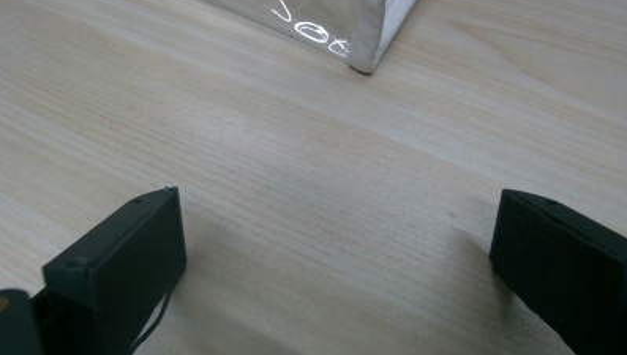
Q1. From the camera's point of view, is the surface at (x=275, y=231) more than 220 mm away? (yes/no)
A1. No.

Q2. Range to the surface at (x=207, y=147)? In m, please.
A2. 0.116 m.

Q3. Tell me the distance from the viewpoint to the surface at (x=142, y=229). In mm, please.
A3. 66 mm.

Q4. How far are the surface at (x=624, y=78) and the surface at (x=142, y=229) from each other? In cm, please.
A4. 17.5 cm.

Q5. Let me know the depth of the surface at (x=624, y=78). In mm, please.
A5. 134 mm.

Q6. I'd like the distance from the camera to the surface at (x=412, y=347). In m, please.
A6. 0.088 m.

